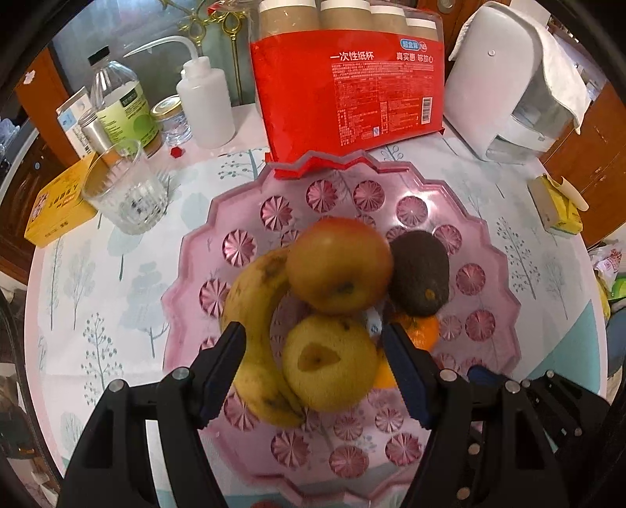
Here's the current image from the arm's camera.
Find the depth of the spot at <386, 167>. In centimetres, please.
19.5cm.
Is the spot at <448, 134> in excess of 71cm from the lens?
No.
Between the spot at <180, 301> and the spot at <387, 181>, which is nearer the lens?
The spot at <180, 301>.
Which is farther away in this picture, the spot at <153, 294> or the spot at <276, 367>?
The spot at <153, 294>.
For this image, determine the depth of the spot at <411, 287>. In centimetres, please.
14.8cm.
